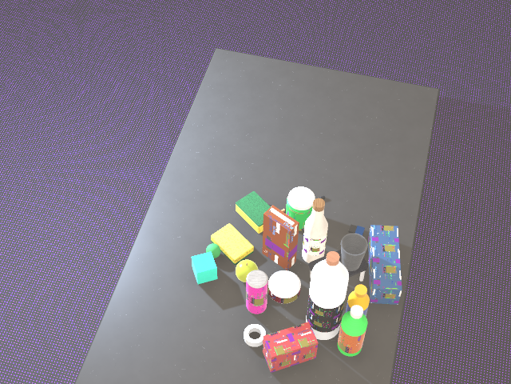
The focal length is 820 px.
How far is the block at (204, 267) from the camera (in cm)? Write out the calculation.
Physical size: about 7.2 cm
Endpoints: (200, 254), (208, 281)
Apparent size = sqrt((208 - 200)^2 + (281 - 254)^2) = 28 px
Distance from the camera = focal length * physical size / apparent size = 820 * 7.2 / 28 = 210.9 cm
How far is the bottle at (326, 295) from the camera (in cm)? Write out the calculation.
Physical size: about 8.4 cm
Endpoints: (309, 293), (345, 298)
Apparent size = sqrt((345 - 309)^2 + (298 - 293)^2) = 36 px
Distance from the camera = focal length * physical size / apparent size = 820 * 8.4 / 36 = 191.3 cm
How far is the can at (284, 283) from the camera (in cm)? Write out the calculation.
Physical size: about 8.7 cm
Endpoints: (284, 270), (284, 303)
Apparent size = 303 - 270 = 33 px
Distance from the camera = focal length * physical size / apparent size = 820 * 8.7 / 33 = 216.2 cm
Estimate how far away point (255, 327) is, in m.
2.074
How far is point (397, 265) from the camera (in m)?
2.130
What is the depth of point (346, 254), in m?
2.065
